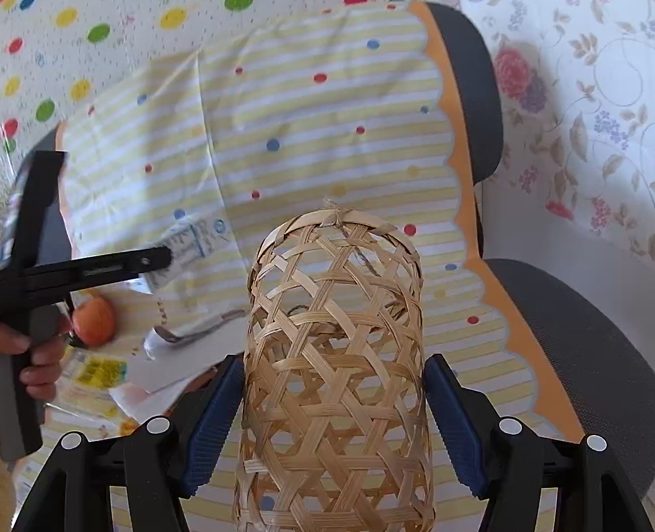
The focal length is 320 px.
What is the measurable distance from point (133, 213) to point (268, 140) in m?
0.195

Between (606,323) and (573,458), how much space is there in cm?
25.1

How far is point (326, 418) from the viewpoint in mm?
89

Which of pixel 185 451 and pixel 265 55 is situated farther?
pixel 265 55

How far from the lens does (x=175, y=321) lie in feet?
1.378

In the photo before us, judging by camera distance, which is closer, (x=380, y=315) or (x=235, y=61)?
(x=380, y=315)

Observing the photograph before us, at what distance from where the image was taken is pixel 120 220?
364mm

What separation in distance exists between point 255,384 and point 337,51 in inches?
14.48

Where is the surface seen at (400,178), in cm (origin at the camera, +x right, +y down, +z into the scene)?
(8.5, -10.3, 36.4)

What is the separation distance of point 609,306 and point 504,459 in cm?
60.3

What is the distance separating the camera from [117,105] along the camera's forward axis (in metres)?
0.326

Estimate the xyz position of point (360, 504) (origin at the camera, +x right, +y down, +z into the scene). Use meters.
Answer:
(0.009, 0.069, 0.075)

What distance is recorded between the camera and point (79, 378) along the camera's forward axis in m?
0.284

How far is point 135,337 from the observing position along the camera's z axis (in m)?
0.397

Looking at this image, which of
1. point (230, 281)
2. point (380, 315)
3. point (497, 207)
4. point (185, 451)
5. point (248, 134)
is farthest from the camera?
point (497, 207)

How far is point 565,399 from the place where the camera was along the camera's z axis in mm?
179

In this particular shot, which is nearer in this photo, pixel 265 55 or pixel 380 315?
pixel 380 315

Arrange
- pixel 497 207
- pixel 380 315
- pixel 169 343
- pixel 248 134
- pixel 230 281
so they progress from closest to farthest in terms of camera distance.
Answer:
pixel 380 315, pixel 169 343, pixel 248 134, pixel 230 281, pixel 497 207

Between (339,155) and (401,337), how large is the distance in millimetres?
291

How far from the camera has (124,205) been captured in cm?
35.6

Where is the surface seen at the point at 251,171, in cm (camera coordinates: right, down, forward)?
(-8.6, -10.9, 35.3)

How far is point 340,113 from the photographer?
0.340 metres

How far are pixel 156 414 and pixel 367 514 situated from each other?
217 mm
